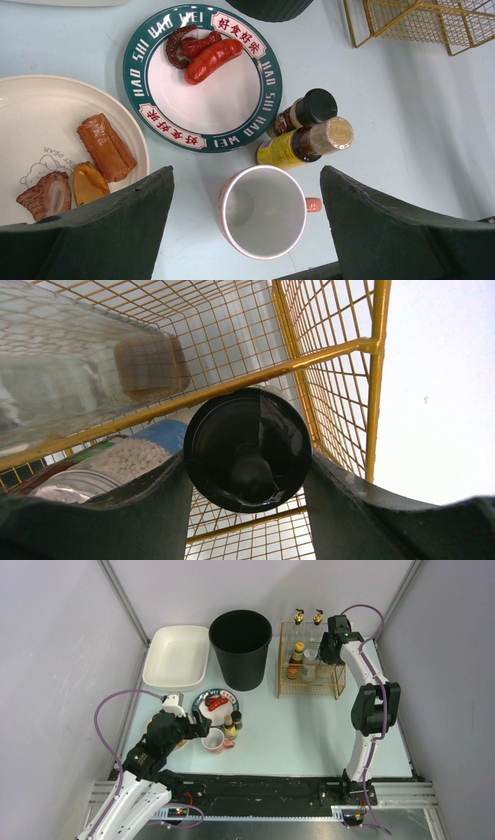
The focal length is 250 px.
<question>In this image, is the black round-bottomed container at pixel column 248, row 449 less than 20 mm from the tips of the fingers? Write 1 for yes and 0 for no.</question>
<answer>0</answer>
